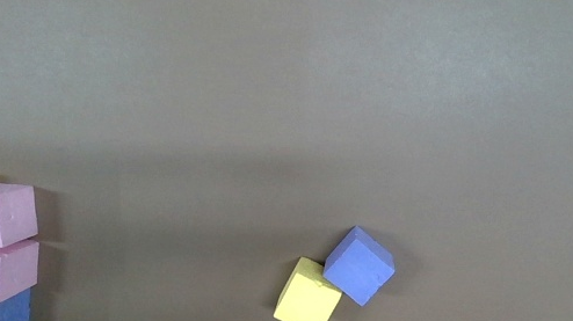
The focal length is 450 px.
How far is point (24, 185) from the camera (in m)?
0.549
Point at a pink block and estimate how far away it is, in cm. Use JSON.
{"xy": [4, 206], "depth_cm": 50.6}
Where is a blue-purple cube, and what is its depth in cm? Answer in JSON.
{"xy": [360, 267], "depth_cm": 50.3}
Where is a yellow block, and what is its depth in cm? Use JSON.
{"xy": [307, 299], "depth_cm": 51.5}
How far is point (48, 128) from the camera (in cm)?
53.6
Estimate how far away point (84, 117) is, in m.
0.532
